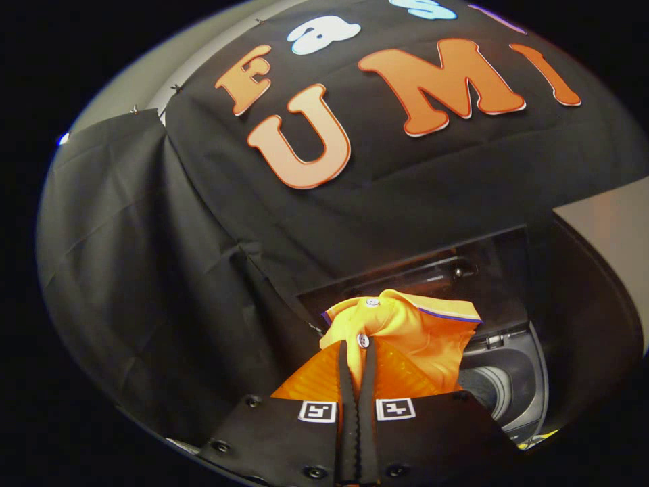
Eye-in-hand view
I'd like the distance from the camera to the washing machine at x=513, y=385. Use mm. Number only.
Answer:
193
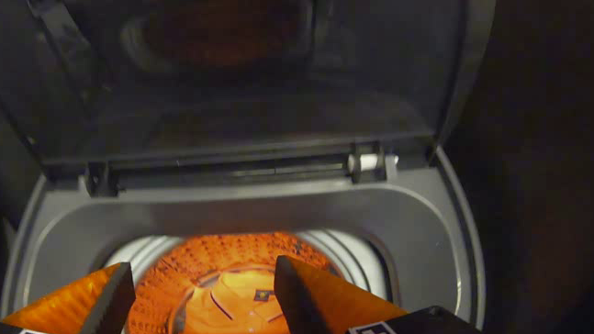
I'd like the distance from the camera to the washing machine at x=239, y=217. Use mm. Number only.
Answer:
255
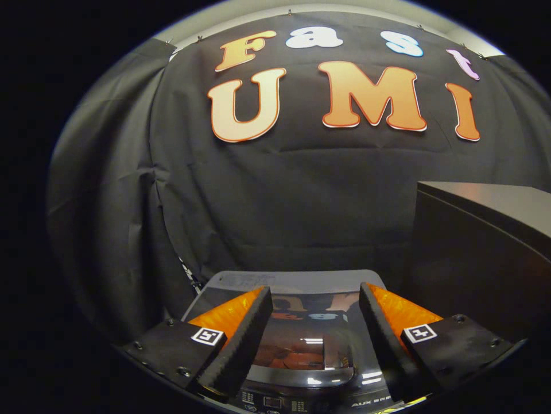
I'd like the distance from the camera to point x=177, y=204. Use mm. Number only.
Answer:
770
